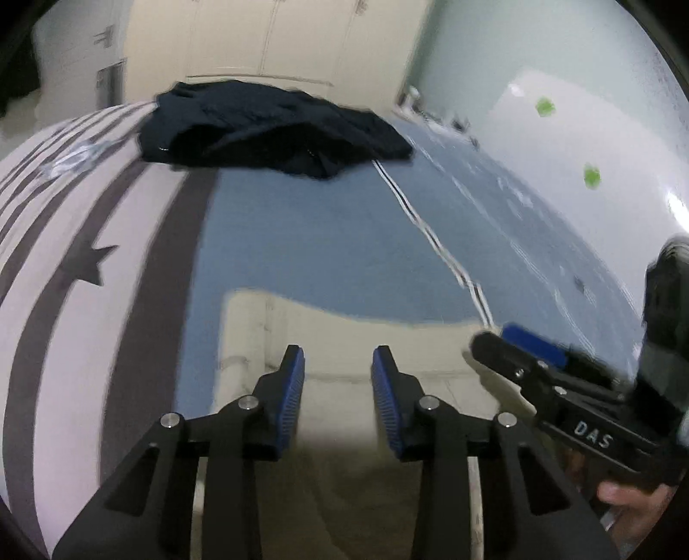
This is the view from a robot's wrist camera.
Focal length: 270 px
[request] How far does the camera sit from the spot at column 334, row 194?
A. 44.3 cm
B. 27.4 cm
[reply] B. 27.4 cm
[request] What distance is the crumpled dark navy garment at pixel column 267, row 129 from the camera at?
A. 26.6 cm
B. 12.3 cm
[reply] A. 26.6 cm
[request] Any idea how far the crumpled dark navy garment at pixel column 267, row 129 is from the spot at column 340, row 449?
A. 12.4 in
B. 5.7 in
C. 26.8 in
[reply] A. 12.4 in
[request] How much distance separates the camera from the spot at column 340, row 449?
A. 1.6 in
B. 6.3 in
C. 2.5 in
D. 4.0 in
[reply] D. 4.0 in
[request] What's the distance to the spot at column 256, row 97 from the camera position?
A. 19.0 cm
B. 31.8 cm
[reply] B. 31.8 cm
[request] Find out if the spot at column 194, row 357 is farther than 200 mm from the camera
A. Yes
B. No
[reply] B. No
